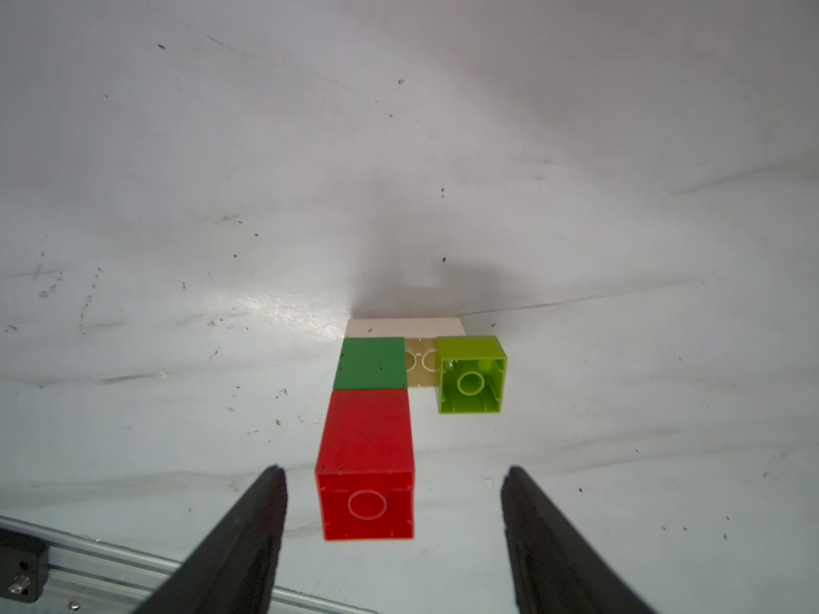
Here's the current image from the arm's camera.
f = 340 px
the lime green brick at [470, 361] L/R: right
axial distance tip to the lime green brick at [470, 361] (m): 0.07
